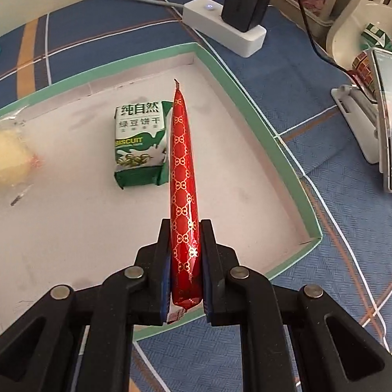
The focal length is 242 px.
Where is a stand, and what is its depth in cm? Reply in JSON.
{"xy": [359, 126], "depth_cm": 23.7}
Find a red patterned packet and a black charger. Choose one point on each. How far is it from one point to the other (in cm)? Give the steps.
Red patterned packet: at (184, 195), depth ~ 10.1 cm
Black charger: at (229, 19), depth ~ 25.4 cm
Gap across the image ~ 19.8 cm
Depth gap = 25.4 - 10.1 = 15.3 cm
Distance = sqrt(gap across the image**2 + depth gap**2) = sqrt(19.8**2 + 15.3**2) = 25.0 cm
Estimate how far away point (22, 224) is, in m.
0.17
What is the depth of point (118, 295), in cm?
6.5
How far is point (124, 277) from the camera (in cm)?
7.5
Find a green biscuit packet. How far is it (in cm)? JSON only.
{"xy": [139, 144], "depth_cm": 18.1}
